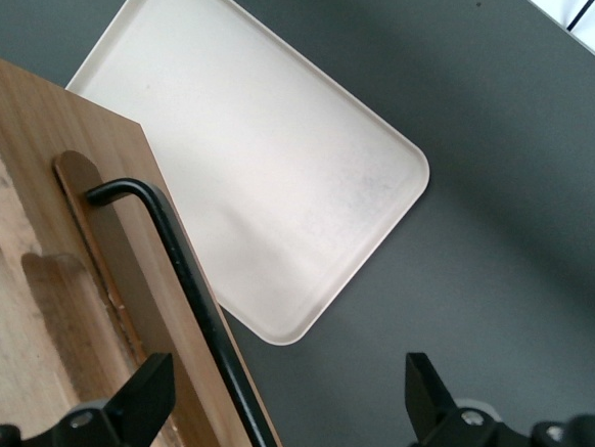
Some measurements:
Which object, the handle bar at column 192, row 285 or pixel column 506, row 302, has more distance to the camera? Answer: pixel column 506, row 302
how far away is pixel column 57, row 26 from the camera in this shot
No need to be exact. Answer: around 456 mm
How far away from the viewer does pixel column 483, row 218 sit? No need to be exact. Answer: around 420 mm
